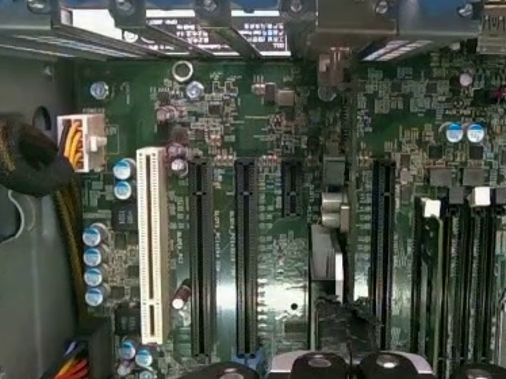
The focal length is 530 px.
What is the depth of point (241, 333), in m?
0.246
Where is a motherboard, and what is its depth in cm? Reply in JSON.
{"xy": [447, 195], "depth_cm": 23.1}
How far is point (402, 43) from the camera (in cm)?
14.7
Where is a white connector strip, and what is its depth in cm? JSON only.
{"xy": [154, 299], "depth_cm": 23.1}
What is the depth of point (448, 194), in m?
0.228
